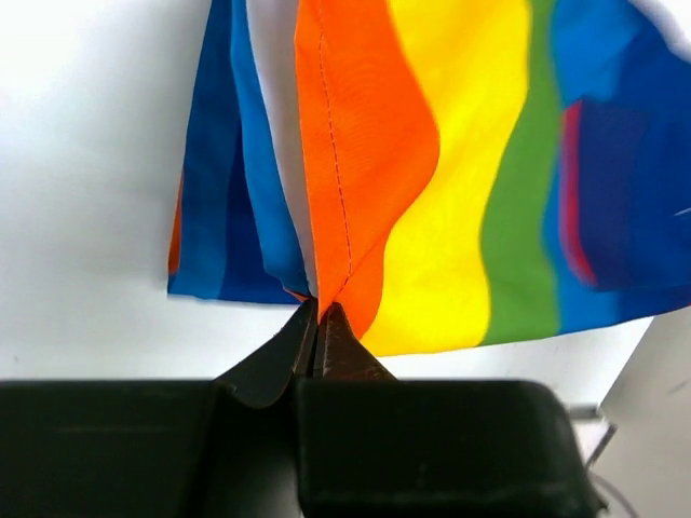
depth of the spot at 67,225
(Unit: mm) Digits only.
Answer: 292
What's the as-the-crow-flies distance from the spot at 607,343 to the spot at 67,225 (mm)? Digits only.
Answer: 759
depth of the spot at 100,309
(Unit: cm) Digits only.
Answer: 32.5
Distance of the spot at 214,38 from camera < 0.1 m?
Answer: No.
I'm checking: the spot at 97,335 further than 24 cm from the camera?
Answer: Yes.
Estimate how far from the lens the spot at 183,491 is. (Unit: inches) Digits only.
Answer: 1.2
